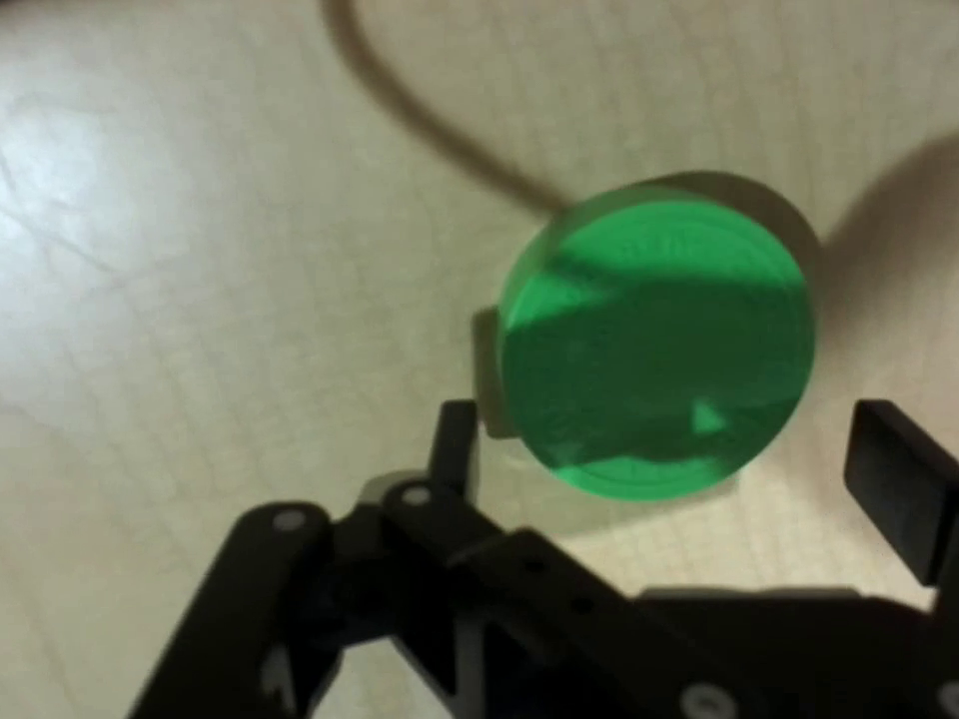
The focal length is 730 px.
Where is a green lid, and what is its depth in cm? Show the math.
Pixel: (658, 338)
Opposite edges: (498, 342), (813, 342)
Apparent size = 813 - 498 = 315 px
True size: about 6.7 cm
Depth = focal length * true size / apparent size = 730 * 6.7 / 315 = 15.5 cm
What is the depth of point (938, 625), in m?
0.080
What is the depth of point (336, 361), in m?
0.173
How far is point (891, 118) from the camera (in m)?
0.170
